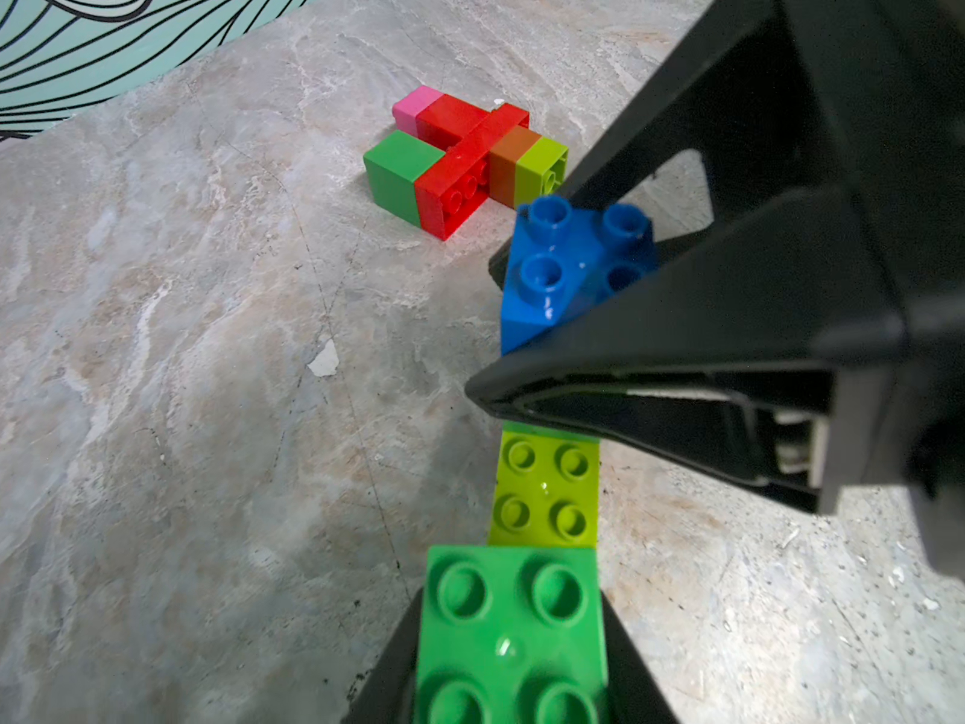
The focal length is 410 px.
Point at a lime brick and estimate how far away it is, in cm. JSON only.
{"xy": [543, 490], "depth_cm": 10.7}
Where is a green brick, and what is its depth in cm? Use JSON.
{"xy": [509, 632], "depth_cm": 6.8}
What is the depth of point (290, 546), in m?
0.169
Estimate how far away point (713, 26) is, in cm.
7.4
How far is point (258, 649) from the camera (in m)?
0.152
